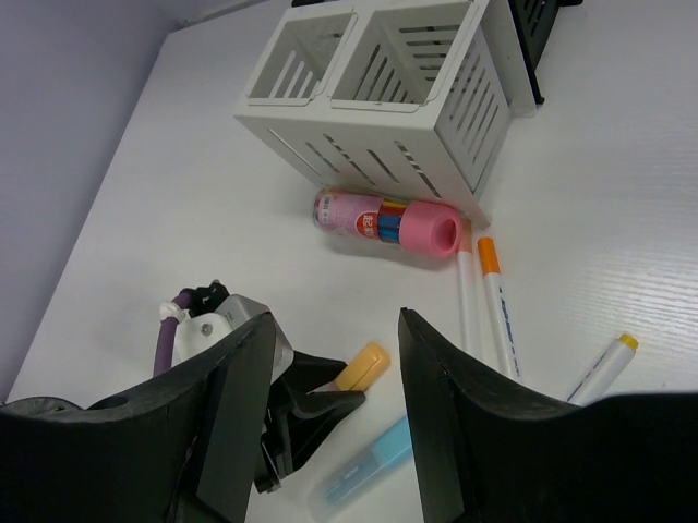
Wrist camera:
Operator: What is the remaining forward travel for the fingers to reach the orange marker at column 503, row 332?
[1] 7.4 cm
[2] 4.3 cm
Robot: 1
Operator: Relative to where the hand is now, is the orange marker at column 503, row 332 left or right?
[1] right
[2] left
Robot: 1
